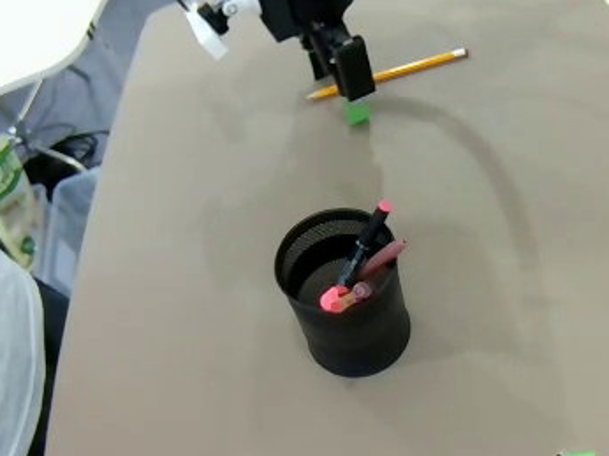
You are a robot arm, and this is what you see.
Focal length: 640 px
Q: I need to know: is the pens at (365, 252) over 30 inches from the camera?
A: No
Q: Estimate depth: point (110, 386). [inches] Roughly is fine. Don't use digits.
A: Twenty inches
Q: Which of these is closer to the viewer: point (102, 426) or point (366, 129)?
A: Point (102, 426)
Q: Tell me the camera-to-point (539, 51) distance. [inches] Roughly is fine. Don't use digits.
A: Twenty-six inches
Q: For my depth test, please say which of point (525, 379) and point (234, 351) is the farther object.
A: Point (234, 351)
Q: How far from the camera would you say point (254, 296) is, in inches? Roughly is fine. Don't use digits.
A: Twenty-one inches
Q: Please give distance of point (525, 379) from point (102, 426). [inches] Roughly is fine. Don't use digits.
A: Thirteen inches
